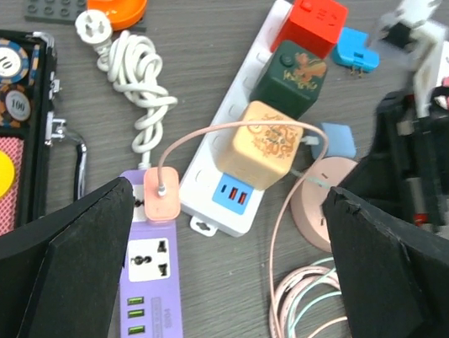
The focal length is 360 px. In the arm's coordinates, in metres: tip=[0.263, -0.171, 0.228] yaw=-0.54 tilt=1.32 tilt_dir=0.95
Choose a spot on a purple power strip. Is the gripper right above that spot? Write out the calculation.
Purple power strip: pixel (150, 287)
Going straight down, the gripper lands at: (171, 259)
Gap right in the picture ≈ -0.016 m
Gap up in the picture ≈ -0.024 m
Picture right, in the arm's axes = (cos(yaw), sin(yaw)) = (cos(-0.54), sin(-0.54)) = (0.858, -0.514)
Picture up, in the arm's axes = (-sin(yaw), cos(yaw)) = (0.514, 0.858)
Move = gap right · picture right + gap up · picture up = -0.016 · (0.858, -0.514) + (-0.024) · (0.514, 0.858) = (-0.026, -0.012) m
New position = tip + move = (0.263, -0.171) + (-0.026, -0.012) = (0.237, -0.183) m
Length of the move = √((-0.026)² + (-0.012)²) = 0.029 m
Lined up (within 0.02 m)? 0.029 ≥ 0.02, so no
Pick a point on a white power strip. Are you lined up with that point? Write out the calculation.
White power strip: pixel (221, 209)
Going straight down, the gripper lands at: (171, 259)
Gap right in the picture ≈ 0.043 m
Gap up in the picture ≈ 0.047 m
Picture right, in the arm's axes = (cos(yaw), sin(yaw)) = (cos(-0.54), sin(-0.54)) = (0.858, -0.514)
Picture up, in the arm's axes = (-sin(yaw), cos(yaw)) = (0.514, 0.858)
Move = gap right · picture right + gap up · picture up = 0.043 · (0.858, -0.514) + 0.047 · (0.514, 0.858) = (0.061, 0.018) m
New position = tip + move = (0.263, -0.171) + (0.061, 0.018) = (0.324, -0.153) m
Length of the move = √(0.061² + 0.018²) = 0.064 m
Lined up (within 0.02 m)? 0.064 ≥ 0.02, so no
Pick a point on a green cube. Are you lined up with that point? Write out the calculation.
Green cube: pixel (291, 80)
Going straight down, the gripper lands at: (171, 259)
Gap right in the picture ≈ 0.095 m
Gap up in the picture ≈ 0.161 m
Picture right, in the arm's axes = (cos(yaw), sin(yaw)) = (cos(-0.54), sin(-0.54)) = (0.858, -0.514)
Picture up, in the arm's axes = (-sin(yaw), cos(yaw)) = (0.514, 0.858)
Move = gap right · picture right + gap up · picture up = 0.095 · (0.858, -0.514) + 0.161 · (0.514, 0.858) = (0.164, 0.089) m
New position = tip + move = (0.263, -0.171) + (0.164, 0.089) = (0.427, -0.082) m
Length of the move = √(0.164² + 0.089²) = 0.187 m
Lined up (within 0.02 m)? 0.187 ≥ 0.02, so no
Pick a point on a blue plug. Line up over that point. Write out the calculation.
Blue plug: pixel (352, 56)
Going straight down, the gripper lands at: (171, 259)
Gap right in the picture ≈ 0.224 m
Gap up in the picture ≈ 0.273 m
Picture right, in the arm's axes = (cos(yaw), sin(yaw)) = (cos(-0.54), sin(-0.54)) = (0.858, -0.514)
Picture up, in the arm's axes = (-sin(yaw), cos(yaw)) = (0.514, 0.858)
Move = gap right · picture right + gap up · picture up = 0.224 · (0.858, -0.514) + 0.273 · (0.514, 0.858) = (0.333, 0.119) m
New position = tip + move = (0.263, -0.171) + (0.333, 0.119) = (0.596, -0.052) m
Length of the move = √(0.333² + 0.119²) = 0.354 m
Lined up before moving (within 0.02 m)? 0.354 ≥ 0.02, so no
